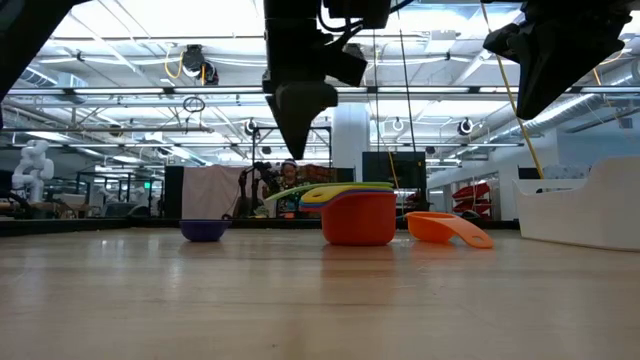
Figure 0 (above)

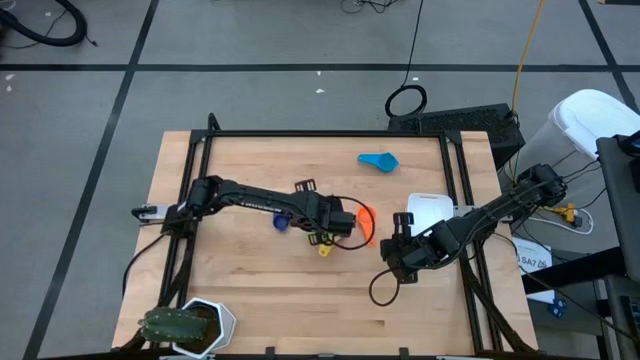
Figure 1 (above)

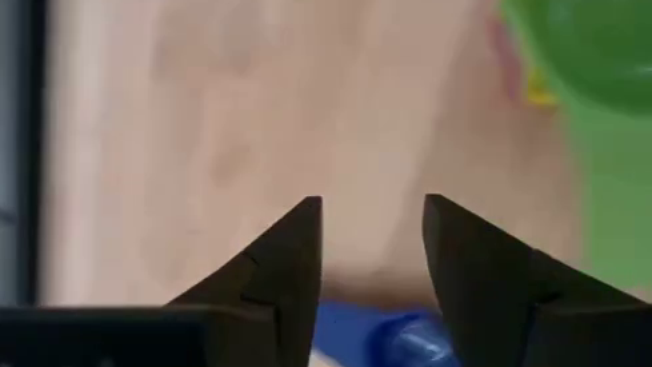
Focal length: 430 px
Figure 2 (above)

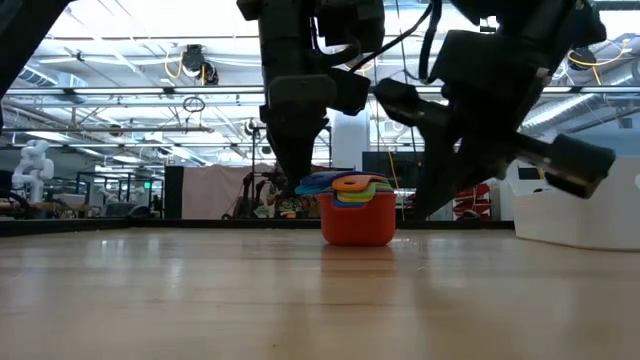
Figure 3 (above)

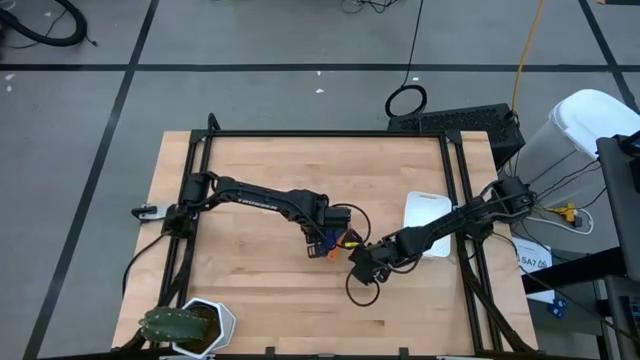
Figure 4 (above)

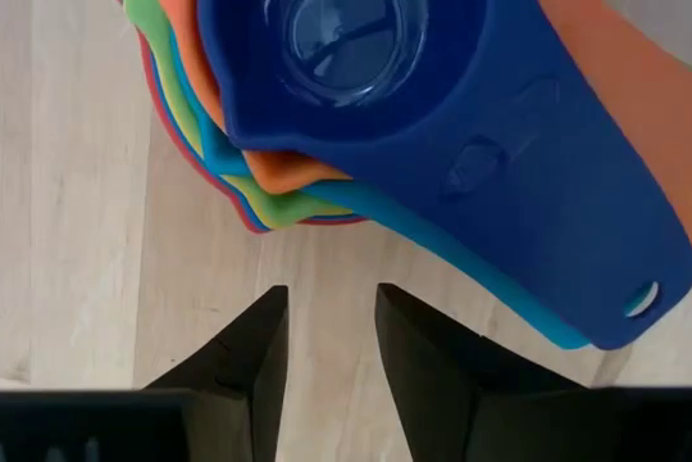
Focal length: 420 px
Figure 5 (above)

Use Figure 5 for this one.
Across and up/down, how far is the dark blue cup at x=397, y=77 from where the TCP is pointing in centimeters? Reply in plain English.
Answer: 0.8 centimetres to the right and 5.6 centimetres up should do it.
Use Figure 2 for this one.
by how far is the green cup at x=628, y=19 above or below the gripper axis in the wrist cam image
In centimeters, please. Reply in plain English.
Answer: Offset is 4.5 centimetres up.
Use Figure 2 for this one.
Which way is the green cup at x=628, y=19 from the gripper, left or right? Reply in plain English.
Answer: Right.
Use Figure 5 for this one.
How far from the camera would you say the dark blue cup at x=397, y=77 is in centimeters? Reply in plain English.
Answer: Looks like 7.3 centimetres.
